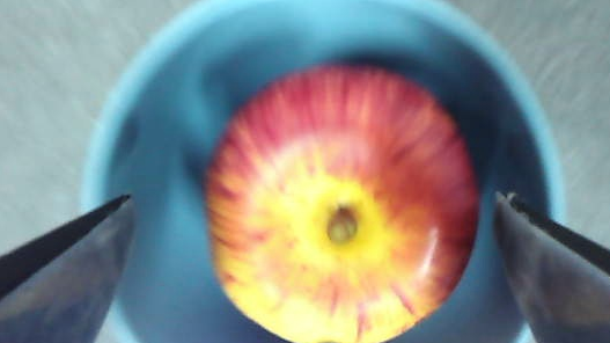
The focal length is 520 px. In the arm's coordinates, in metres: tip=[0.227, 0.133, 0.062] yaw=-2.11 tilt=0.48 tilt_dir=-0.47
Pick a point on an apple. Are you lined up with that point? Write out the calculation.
Apple: pixel (342, 205)
Where the gripper would land: (321, 209)
Gap right in the picture ≈ 0.006 m
Gap up in the picture ≈ 0.002 m
Picture right, in the arm's axes = (cos(yaw), sin(yaw)) = (cos(-2.11), sin(-2.11)) = (-0.513, -0.858)
Picture up, in the arm's axes = (-sin(yaw), cos(yaw)) = (0.858, -0.513)
Move = gap right × picture right + gap up × picture up = 0.006 × (-0.513, -0.858) + 0.002 × (0.858, -0.513) = (-0.001, -0.006) m
New position = tip + move = (0.227, 0.133) + (-0.001, -0.006) = (0.226, 0.127) m
Distance to move = √((-0.001)² + (-0.006)²) = 0.006 m
Lined up (within 0.02 m)? 0.006 < 0.02, so yes
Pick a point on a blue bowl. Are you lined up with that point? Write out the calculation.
Blue bowl: pixel (162, 75)
Where the gripper would land: (321, 209)
Gap right in the picture ≈ -0.043 m
Gap up in the picture ≈ 0.035 m
Picture right, in the arm's axes = (cos(yaw), sin(yaw)) = (cos(-2.11), sin(-2.11)) = (-0.513, -0.858)
Picture up, in the arm's axes = (-sin(yaw), cos(yaw)) = (0.858, -0.513)
Move = gap right × picture right + gap up × picture up = -0.043 × (-0.513, -0.858) + 0.035 × (0.858, -0.513) = (0.052, 0.019) m
New position = tip + move = (0.227, 0.133) + (0.052, 0.019) = (0.279, 0.152) m
Distance to move = √(0.052² + 0.019²) = 0.055 m
Lined up (within 0.02 m)? 0.055 ≥ 0.02, so no
